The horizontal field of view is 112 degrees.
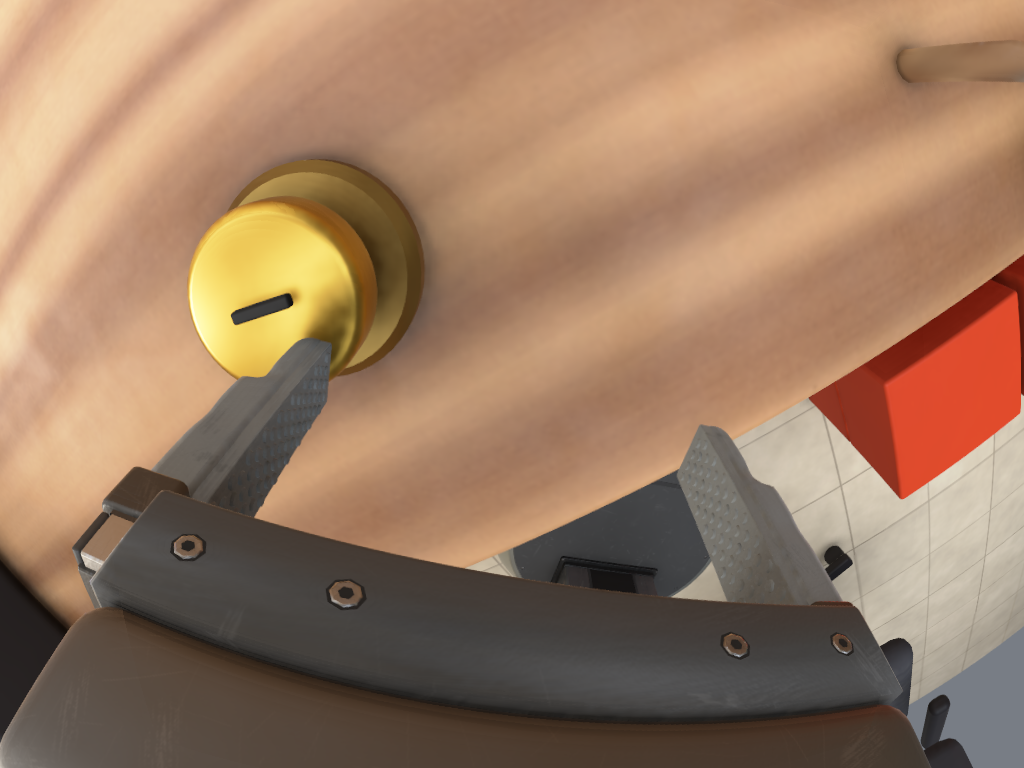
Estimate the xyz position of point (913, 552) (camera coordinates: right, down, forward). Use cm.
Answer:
(149.6, 62.8, 148.5)

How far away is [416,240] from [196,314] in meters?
0.075

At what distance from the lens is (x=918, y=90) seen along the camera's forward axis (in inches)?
5.52

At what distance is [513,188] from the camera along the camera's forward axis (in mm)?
166

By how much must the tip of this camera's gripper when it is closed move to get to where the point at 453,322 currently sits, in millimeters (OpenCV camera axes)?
(-22, -31, 34)

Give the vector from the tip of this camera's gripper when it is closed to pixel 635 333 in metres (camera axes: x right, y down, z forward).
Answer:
(0.044, -0.027, 0.036)

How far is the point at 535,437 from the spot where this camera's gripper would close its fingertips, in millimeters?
57

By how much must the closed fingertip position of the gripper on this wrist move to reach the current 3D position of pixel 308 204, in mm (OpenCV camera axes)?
(-59, -60, -17)

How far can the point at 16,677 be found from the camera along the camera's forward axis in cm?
22.6

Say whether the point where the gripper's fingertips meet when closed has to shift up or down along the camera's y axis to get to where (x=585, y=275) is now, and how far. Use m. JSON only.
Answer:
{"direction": "up", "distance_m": 0.046}

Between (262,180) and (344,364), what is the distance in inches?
2.86

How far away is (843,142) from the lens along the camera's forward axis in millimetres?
153

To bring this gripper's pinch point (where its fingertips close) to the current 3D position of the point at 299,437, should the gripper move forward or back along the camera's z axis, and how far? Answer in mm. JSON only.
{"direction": "back", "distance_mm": 26}

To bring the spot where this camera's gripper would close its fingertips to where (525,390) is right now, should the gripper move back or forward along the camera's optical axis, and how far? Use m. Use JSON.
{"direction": "forward", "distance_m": 0.046}

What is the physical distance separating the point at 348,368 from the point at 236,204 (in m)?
0.072

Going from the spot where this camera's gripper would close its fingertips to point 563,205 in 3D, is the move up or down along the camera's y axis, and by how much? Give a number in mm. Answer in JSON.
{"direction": "up", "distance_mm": 68}

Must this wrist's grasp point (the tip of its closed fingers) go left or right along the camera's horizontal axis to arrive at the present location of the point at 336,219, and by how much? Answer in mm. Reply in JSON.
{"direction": "left", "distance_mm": 51}

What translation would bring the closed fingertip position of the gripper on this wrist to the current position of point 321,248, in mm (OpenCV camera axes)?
(-52, -45, -21)

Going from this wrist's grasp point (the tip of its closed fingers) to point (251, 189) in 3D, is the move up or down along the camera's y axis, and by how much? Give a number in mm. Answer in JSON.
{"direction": "up", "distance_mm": 75}

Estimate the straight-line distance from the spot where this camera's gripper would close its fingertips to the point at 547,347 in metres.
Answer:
0.046
